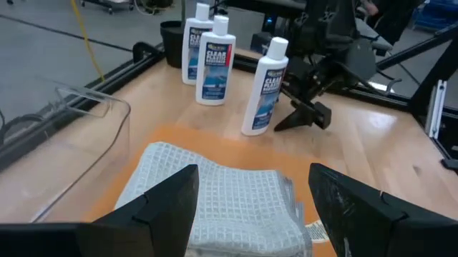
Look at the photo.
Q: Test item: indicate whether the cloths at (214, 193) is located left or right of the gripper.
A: Left.
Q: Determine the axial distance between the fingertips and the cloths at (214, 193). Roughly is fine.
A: Looks like 11 cm.
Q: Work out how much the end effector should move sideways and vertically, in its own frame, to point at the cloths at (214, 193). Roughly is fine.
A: Move 3 cm left and 9 cm down.
